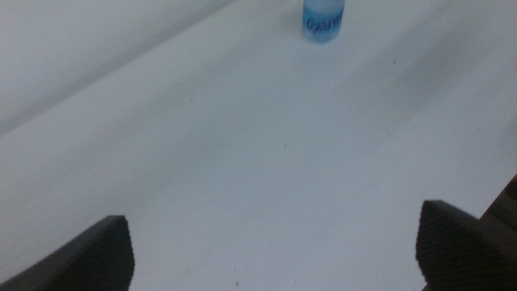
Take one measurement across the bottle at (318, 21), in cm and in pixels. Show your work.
Real size: about 6.0 cm
Endpoints: (303, 21), (341, 21)
Size in the image = 341 - 303 = 38 px
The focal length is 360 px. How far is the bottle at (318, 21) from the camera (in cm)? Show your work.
Depth = focal length * real size / size in the image = 360 * 6.0 / 38 = 56.8 cm
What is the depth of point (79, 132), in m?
0.540
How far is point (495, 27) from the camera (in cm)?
59.4
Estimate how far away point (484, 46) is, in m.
0.572
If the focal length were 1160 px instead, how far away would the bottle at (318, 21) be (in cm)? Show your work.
Depth = focal length * real size / size in the image = 1160 * 6.0 / 38 = 183.2 cm
